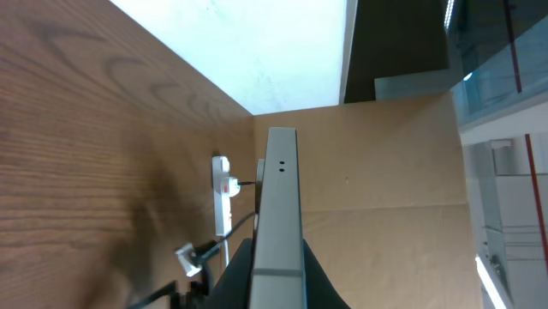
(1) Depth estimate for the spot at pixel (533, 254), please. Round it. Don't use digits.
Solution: One hundred three inches
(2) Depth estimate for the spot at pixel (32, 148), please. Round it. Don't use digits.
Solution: Eleven inches
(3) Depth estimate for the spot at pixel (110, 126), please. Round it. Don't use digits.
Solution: Sixteen inches
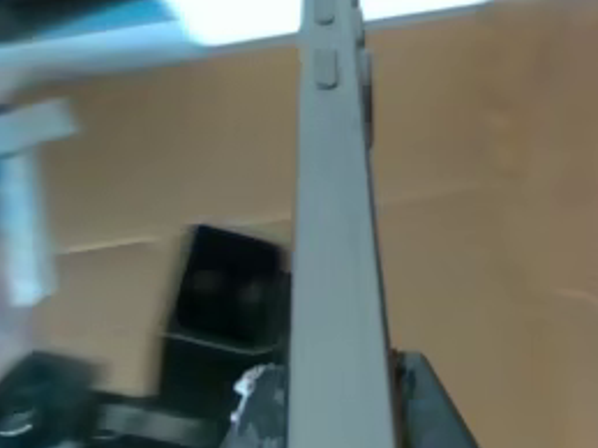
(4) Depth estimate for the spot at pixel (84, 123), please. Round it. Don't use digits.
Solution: Thirty-seven inches
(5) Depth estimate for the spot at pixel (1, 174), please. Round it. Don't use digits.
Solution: Thirty-eight inches
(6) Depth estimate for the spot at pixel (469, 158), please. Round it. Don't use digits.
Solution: Thirty-six inches
